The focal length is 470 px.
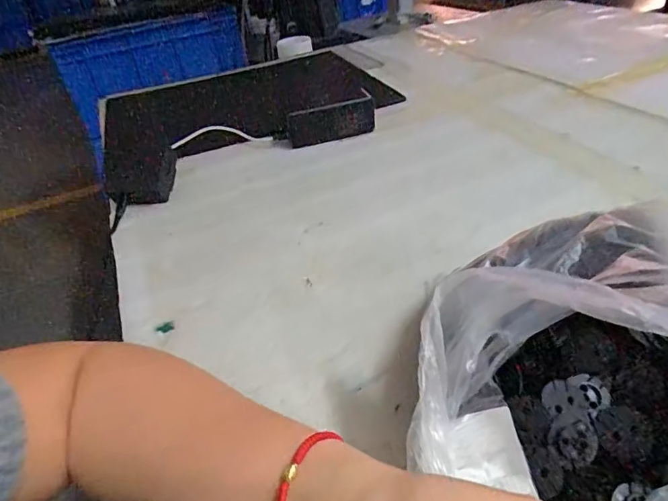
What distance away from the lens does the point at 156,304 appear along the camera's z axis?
0.457 metres

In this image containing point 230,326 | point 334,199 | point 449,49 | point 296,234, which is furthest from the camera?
point 449,49

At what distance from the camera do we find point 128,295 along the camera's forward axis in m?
0.464

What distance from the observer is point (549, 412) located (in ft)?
0.861

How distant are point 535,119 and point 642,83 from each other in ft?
0.702

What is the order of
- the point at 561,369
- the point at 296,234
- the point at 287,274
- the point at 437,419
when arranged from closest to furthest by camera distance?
the point at 437,419 < the point at 561,369 < the point at 287,274 < the point at 296,234

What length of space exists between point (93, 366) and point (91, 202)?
341 millimetres

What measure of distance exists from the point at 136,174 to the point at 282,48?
0.705 m

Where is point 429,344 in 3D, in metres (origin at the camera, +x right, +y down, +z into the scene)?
(0.052, 0.052, 0.257)

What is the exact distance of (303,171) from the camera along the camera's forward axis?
64.4 cm

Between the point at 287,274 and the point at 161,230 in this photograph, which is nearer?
the point at 287,274

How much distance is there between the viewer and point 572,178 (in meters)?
0.562

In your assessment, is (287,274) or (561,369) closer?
(561,369)

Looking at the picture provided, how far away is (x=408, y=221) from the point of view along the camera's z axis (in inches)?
20.97

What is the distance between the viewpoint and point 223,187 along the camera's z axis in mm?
622

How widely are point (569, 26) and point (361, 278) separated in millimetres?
898

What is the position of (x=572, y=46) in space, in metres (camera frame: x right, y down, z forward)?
(0.496, -0.424, 0.975)

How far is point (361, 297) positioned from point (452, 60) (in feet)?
2.257

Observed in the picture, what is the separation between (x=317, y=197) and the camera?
58.6 centimetres

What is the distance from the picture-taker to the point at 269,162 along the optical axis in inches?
26.13

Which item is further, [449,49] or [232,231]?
[449,49]

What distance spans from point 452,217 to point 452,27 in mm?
840

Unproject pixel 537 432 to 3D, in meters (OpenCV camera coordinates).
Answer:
(0.110, 0.099, 0.254)
